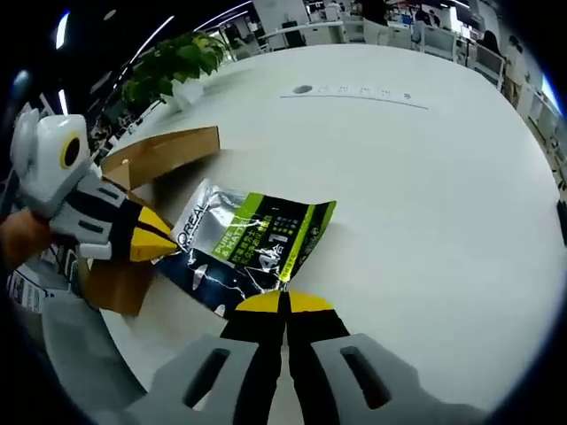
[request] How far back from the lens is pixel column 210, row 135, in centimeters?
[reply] Roughly 24.2 cm.
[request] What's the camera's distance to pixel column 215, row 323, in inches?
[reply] 5.8 in.
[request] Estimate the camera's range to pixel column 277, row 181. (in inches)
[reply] I'd estimate 8.4 in.
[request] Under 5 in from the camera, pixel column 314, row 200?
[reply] No.
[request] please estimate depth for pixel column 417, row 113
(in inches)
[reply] Close to 8.5 in.
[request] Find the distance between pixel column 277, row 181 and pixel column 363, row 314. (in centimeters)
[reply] Looks like 16.4 cm.
